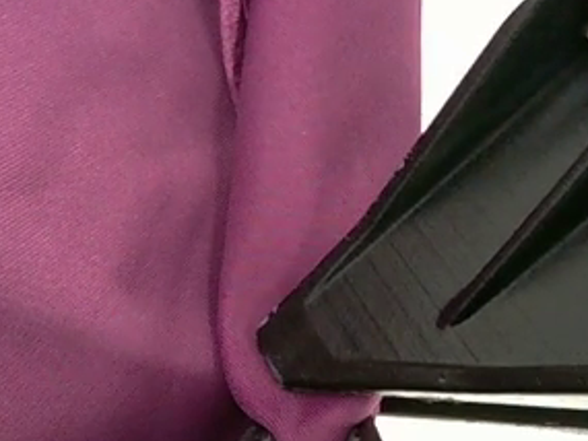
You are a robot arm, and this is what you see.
Input: Checking: how far is the surface at 434,235 from my camera right now (cm)?
Output: 12.6 cm
Input: Taking the surface at 38,303 as the reference, how far behind it is the surface at 168,134 in depth (cm)?
Output: 2.5 cm
Input: Distance of the surface at 434,349 from the lens (cm)?
Output: 11.9 cm
Input: How far away does the surface at 384,172 sit from the point where this was shot (cm)?
Output: 15.7 cm
Input: Depth reading at the surface at 85,52 (cm)?
Output: 13.9 cm
Input: How far away from the viewer does the surface at 201,353 sit (cm)?
Output: 14.1 cm
